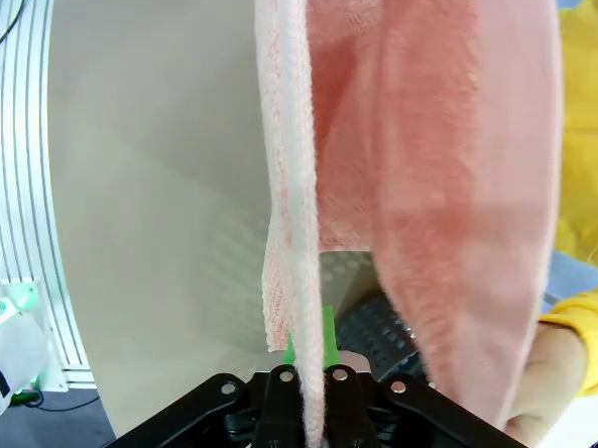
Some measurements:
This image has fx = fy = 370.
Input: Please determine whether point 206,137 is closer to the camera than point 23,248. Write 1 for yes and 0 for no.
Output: 1
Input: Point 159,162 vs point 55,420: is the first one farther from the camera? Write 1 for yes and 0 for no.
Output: 0
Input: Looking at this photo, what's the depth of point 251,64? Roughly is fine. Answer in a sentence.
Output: The camera depth at point 251,64 is 43 centimetres.
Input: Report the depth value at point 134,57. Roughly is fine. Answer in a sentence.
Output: The camera is separated from point 134,57 by 40 centimetres.
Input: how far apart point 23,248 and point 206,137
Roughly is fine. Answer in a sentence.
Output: The straight-line distance between point 23,248 and point 206,137 is 43 centimetres.
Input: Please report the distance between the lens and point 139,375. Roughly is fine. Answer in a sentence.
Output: From the viewpoint of this photo, point 139,375 is 48 centimetres away.
